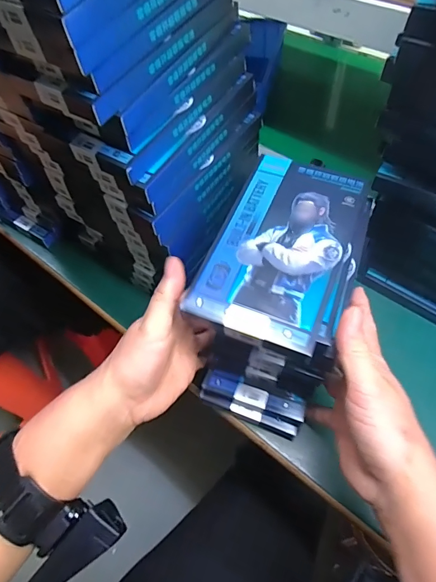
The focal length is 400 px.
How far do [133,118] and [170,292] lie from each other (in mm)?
130

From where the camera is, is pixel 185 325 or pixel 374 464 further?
pixel 185 325

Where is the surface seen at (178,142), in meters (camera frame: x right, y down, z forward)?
(-0.033, -0.123, 0.332)

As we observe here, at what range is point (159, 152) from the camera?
32.1 centimetres

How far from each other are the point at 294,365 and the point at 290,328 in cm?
7.1

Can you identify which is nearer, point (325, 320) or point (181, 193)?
point (325, 320)

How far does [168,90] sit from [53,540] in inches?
13.50

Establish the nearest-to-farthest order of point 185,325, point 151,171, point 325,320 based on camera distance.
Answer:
point 325,320, point 151,171, point 185,325

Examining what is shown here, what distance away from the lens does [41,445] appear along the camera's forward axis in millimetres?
286

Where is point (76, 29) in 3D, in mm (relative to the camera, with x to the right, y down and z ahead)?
(-80, -148, 226)

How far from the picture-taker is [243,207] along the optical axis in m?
0.32

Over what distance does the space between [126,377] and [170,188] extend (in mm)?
157

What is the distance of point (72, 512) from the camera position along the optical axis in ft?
0.98

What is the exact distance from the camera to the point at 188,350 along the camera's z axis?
0.36 meters

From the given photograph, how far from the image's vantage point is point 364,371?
25.4 cm

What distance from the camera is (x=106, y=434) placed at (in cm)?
29.6

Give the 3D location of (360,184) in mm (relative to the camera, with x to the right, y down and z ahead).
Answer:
(116, -86, 324)

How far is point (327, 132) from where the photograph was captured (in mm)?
909

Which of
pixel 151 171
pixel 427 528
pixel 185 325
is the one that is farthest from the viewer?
pixel 185 325

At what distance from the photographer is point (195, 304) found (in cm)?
28.2

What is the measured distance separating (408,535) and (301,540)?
1.121 feet

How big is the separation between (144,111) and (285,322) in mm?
186

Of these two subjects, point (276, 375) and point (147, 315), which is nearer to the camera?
point (147, 315)
